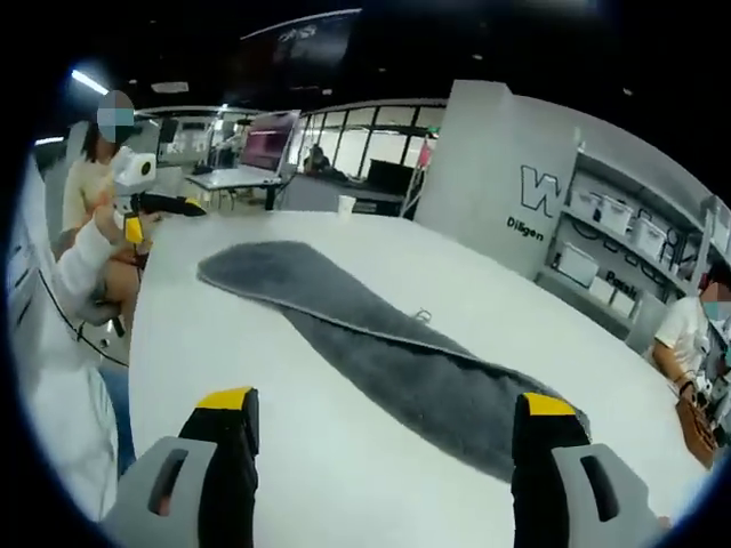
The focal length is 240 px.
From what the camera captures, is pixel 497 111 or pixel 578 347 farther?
pixel 497 111

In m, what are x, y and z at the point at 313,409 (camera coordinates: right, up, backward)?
(-0.065, -0.125, -0.212)

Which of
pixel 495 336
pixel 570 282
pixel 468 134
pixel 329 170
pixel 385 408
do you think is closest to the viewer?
pixel 385 408

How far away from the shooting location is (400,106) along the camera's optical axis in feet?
11.962

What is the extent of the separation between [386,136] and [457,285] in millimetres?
4455

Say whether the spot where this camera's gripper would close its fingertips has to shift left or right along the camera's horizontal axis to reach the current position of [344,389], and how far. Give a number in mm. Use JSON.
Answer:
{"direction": "left", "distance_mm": 49}

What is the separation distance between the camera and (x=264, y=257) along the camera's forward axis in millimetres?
460

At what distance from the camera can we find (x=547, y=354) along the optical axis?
0.402 meters

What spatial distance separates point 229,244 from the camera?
48.4 cm

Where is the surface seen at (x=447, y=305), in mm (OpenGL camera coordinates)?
(143, -44, -491)

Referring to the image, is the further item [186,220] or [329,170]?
[329,170]

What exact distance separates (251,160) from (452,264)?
0.844m

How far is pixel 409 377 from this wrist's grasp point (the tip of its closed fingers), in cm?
16.0

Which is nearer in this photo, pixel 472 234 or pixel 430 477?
pixel 430 477

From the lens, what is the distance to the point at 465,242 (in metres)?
2.772

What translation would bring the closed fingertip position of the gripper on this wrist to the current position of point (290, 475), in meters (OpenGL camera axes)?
(-0.084, -0.102, -0.015)

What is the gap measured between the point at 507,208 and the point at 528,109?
1332 mm

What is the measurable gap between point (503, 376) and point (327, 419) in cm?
24.4

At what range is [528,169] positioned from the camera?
6.917 feet

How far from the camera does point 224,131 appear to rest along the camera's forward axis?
422.4 centimetres

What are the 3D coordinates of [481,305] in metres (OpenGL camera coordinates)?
(0.245, -0.050, -0.540)

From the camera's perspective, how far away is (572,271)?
168.0 centimetres

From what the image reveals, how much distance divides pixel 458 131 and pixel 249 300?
3103mm

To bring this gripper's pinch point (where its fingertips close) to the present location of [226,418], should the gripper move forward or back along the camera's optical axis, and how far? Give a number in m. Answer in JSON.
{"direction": "back", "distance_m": 0.059}

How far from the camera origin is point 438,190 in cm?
281.0

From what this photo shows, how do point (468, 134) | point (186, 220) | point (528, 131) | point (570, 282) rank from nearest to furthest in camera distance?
point (186, 220), point (570, 282), point (528, 131), point (468, 134)

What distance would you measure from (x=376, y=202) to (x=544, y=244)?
6.655ft
